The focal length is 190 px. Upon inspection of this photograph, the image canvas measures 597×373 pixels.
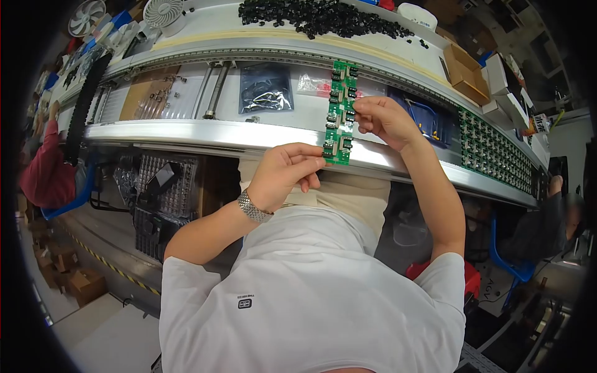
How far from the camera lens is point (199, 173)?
609mm

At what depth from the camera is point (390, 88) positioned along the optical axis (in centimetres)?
43.8

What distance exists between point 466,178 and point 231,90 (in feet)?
2.131

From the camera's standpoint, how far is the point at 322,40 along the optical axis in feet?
1.112

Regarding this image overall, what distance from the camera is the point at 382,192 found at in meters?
0.551

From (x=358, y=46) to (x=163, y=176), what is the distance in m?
0.656

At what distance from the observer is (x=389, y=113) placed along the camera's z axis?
10.47 inches

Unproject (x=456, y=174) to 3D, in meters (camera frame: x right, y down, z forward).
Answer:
(0.361, -0.027, 0.360)

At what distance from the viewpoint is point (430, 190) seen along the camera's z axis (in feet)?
0.963

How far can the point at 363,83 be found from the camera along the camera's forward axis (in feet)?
1.459

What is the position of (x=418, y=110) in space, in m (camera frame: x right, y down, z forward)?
(0.313, -0.210, 0.443)

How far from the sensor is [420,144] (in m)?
0.276

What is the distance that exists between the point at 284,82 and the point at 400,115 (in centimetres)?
30.4

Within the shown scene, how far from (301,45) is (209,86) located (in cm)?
26.4

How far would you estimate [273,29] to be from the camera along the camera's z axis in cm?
32.5

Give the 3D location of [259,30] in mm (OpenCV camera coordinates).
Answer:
(-110, -354, 321)
